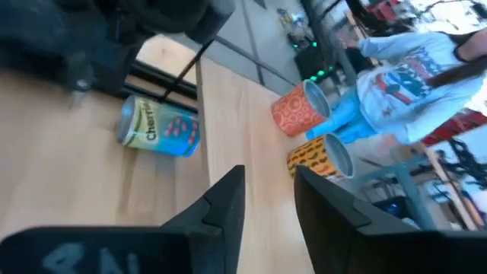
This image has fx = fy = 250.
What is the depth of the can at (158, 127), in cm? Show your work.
True size ≈ 6.5 cm
Opposite edges: (154, 150), (164, 103)
Size in the image = √((164 - 154)² + (150 - 103)²) = 48 px
Distance from the camera = focal length · true size / size in the image = 250 · 6.5 / 48 = 33.9 cm
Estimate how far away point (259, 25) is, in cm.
334.2
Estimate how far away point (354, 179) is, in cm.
296.8
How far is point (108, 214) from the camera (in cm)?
28.7
